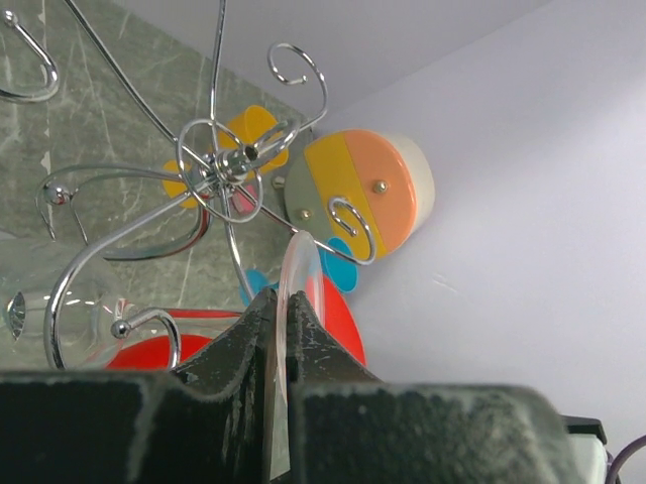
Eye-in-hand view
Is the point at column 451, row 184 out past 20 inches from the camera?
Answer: yes
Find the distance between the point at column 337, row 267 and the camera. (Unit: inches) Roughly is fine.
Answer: 26 inches
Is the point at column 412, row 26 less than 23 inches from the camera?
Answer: no
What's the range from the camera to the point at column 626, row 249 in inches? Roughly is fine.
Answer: 29 inches
